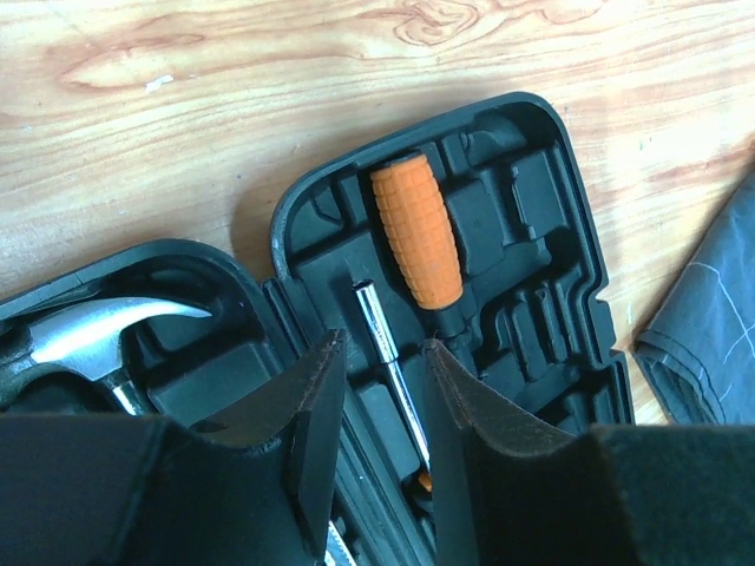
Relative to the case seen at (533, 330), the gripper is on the left.
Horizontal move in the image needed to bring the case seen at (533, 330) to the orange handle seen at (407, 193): left.
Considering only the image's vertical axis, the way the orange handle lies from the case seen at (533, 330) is up.
